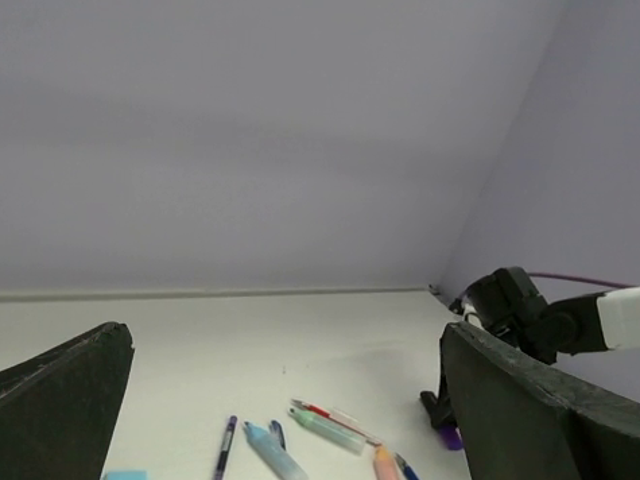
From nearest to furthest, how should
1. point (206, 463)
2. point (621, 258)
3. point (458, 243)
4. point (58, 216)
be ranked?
point (206, 463)
point (58, 216)
point (621, 258)
point (458, 243)

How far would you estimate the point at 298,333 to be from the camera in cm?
83.1

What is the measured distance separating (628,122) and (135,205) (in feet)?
2.566

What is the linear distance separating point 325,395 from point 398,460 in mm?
131

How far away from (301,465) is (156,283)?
0.401m

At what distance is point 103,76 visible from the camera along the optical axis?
66.5cm

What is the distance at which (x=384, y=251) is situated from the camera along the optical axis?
41.93 inches

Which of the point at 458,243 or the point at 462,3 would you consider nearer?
the point at 462,3

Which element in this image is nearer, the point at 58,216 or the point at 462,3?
the point at 58,216

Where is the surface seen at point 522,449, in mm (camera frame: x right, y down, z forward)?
(38, 39, 97)

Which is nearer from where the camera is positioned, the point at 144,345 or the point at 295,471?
the point at 295,471

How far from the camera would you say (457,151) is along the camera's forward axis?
102.1cm

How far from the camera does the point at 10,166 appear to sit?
66.1 cm

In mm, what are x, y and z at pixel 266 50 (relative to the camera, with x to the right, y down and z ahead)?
(-76, -263, 749)

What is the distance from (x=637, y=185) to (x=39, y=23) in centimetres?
87.4

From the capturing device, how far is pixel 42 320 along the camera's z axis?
0.675 m

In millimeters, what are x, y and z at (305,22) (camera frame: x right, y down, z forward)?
(-21, -304, 757)

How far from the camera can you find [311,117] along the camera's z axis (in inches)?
32.97

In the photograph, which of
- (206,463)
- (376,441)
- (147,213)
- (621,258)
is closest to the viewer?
(206,463)

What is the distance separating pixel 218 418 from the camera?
2.021ft

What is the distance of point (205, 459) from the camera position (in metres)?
0.557

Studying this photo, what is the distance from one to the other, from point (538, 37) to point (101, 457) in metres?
1.045

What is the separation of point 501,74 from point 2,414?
102.3cm
